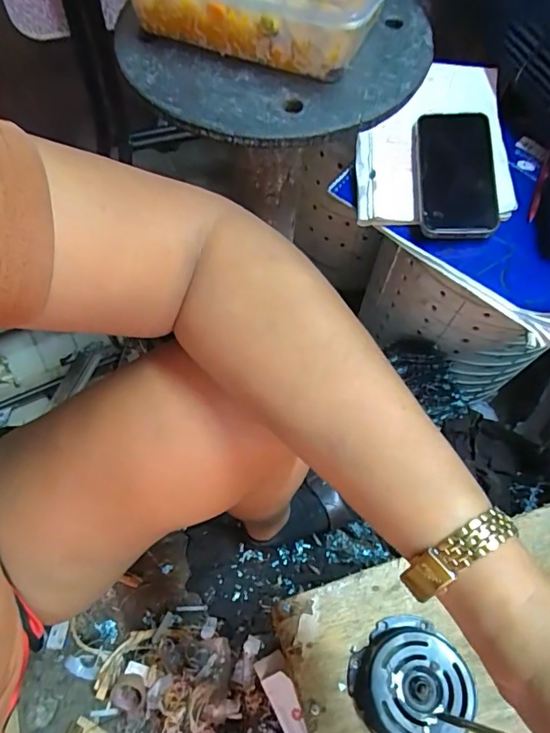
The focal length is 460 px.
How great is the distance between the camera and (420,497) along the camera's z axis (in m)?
0.176

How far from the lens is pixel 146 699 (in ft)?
1.861

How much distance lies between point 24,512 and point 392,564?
299 mm

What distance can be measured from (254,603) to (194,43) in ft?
2.095

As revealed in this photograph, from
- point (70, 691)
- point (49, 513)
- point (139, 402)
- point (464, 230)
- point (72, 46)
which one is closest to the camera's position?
point (139, 402)

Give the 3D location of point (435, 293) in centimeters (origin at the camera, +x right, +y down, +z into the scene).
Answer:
(18.8, -8.1, 55.9)

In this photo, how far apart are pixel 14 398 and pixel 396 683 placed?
0.731m

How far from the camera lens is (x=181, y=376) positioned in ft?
0.885

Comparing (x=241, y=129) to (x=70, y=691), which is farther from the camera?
(x=70, y=691)

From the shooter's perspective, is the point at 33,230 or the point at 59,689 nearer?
the point at 33,230

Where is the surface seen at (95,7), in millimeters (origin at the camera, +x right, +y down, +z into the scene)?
(-260, -510, 707)

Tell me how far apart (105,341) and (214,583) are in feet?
1.528

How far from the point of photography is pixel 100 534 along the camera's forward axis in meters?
0.332

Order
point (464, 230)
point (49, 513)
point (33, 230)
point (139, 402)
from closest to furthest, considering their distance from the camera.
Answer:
point (33, 230) < point (139, 402) < point (49, 513) < point (464, 230)

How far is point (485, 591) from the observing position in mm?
160

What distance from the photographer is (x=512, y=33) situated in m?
0.534

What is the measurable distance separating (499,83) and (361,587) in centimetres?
61.3

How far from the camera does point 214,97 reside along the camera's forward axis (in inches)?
11.71

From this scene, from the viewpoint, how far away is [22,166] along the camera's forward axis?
18.2 centimetres

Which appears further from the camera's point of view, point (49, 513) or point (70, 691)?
point (70, 691)

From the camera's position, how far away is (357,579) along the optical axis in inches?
14.94

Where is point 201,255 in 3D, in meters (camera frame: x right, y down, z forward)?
(-0.036, -0.051, 0.226)

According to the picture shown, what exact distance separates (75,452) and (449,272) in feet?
1.339
